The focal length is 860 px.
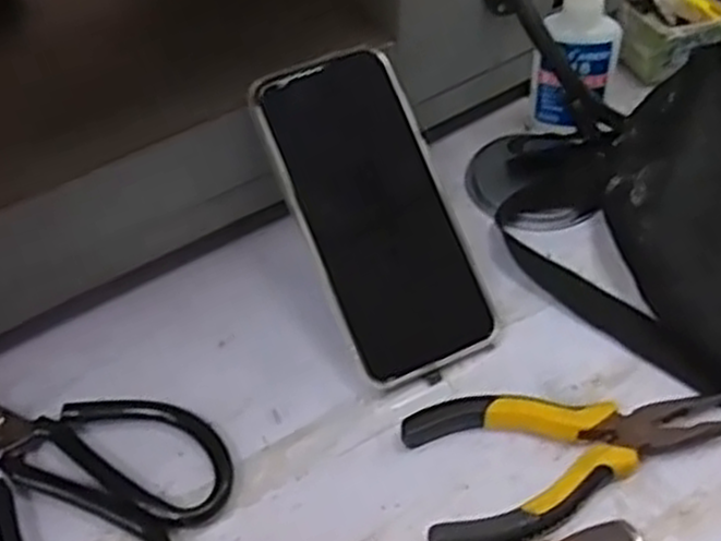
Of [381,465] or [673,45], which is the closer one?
[381,465]

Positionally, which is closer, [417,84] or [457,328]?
[457,328]

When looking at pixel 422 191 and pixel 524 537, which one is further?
pixel 422 191

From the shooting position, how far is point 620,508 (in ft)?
1.232

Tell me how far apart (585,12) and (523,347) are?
19.8cm

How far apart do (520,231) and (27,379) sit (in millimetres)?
276

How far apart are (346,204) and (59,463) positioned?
0.597ft

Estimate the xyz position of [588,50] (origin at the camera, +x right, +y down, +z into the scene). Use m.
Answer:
(0.132, -0.127, 0.499)

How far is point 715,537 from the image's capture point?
0.363 m

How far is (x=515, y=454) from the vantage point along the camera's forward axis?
1.293ft

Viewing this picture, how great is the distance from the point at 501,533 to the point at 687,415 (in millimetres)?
109

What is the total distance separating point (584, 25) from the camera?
1.627 feet

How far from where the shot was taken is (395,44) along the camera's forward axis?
1.527 feet

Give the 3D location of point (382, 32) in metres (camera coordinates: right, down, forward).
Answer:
(0.012, -0.128, 0.464)

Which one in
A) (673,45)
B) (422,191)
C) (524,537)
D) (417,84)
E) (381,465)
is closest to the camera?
(524,537)

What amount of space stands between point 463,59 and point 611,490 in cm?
25.6

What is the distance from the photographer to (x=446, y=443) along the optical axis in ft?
1.321

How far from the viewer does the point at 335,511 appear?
15.02 inches

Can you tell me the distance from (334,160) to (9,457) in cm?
20.8

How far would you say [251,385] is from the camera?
430 mm

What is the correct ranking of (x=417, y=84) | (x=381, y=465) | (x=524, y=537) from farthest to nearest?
(x=417, y=84), (x=381, y=465), (x=524, y=537)

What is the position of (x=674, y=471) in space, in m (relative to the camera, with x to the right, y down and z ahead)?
(0.141, 0.090, 0.384)

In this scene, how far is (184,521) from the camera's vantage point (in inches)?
15.03
